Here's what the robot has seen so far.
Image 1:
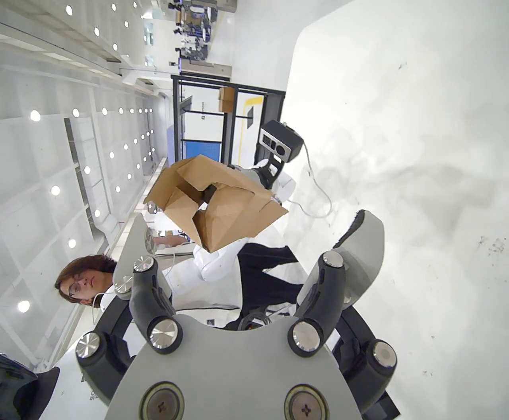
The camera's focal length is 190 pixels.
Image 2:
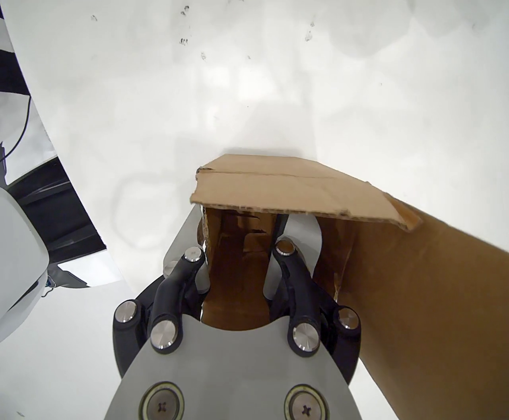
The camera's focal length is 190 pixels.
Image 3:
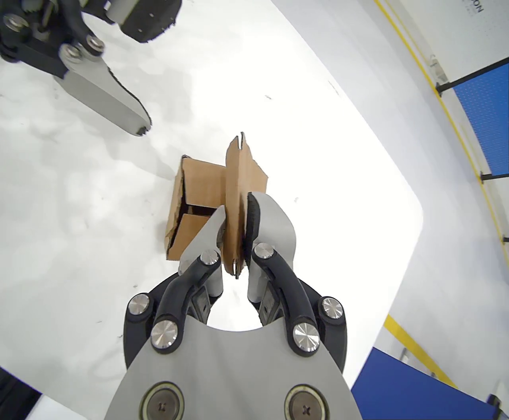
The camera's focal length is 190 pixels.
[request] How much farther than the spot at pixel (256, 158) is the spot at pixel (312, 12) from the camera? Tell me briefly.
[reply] The spot at pixel (312, 12) sits 96cm further back.
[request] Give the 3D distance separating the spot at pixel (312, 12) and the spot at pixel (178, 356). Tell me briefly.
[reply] My estimate is 190cm.
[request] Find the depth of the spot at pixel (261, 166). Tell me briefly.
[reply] Roughly 28cm.
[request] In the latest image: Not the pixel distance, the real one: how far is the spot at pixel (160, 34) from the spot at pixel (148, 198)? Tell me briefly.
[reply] Just about 16cm.
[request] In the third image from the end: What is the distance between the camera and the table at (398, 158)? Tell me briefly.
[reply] Approximately 27cm.
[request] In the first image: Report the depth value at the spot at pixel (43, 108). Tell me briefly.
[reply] Approximately 304cm.
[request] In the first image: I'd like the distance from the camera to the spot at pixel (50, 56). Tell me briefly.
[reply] Roughly 286cm from the viewpoint.
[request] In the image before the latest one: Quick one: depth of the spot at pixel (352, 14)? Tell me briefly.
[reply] Close to 12cm.
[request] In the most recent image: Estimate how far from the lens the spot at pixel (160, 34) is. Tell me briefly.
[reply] Looks like 17cm.
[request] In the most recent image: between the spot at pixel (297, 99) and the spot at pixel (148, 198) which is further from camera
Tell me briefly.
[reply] The spot at pixel (297, 99).
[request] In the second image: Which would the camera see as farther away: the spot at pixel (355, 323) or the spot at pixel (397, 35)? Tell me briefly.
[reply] That would be the spot at pixel (397, 35).
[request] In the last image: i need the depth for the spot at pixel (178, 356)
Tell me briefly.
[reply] Estimated at 5cm.
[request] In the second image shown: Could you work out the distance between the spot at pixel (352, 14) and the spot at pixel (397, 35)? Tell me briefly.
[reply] It's about 4cm.
